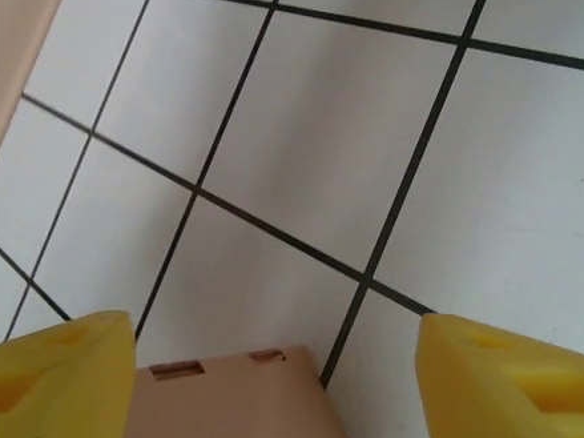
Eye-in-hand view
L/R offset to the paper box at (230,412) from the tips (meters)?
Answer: 0.012 meters to the left.
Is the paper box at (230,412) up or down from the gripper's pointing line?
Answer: Down.
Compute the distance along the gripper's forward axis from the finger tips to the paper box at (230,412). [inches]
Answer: 1.3 inches.
